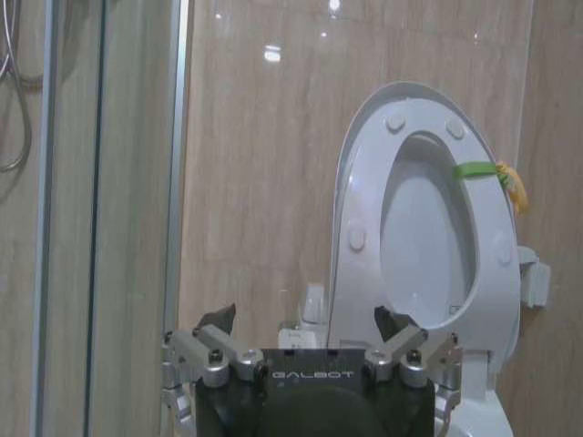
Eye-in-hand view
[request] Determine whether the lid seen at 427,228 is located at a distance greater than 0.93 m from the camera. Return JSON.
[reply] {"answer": false}
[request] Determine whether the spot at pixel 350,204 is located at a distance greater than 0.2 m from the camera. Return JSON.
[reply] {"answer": true}
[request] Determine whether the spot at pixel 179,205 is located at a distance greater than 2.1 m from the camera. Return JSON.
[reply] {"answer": false}
